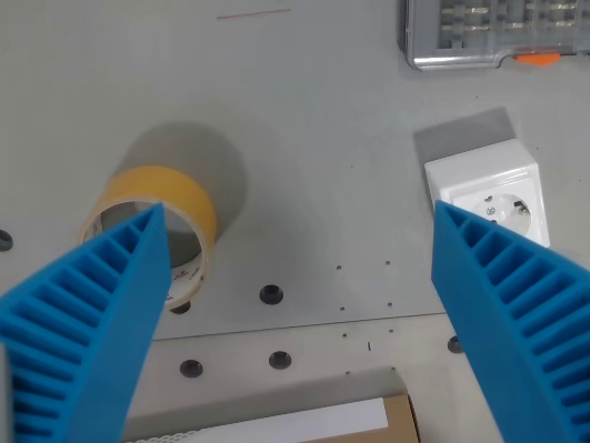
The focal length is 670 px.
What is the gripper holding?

The gripper isn't holding anything; its blue fingers are open and apart.

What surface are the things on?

They are on a flat, light grey surface with a seam and several dark round holes.

Depth of the white socket seen at 490,194 from the viewer?

416 mm

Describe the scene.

Two blue ribbed gripper fingers reach in over several items seen from above. A roll of yellowish tape stands on the left, a white power socket is on the right, and a clear-lidded case with metal bits is at the top right. Part of a brown and white box shows at the bottom edge.

